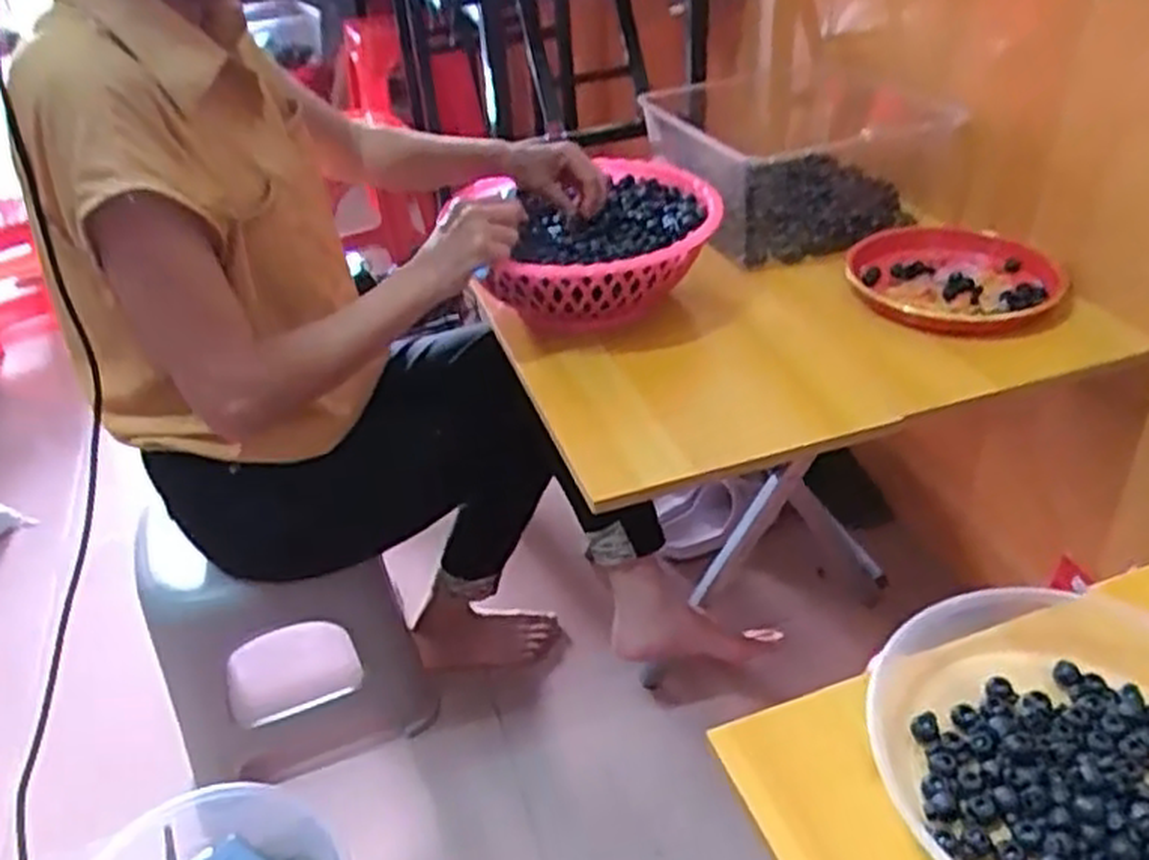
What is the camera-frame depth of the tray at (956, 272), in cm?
100.2
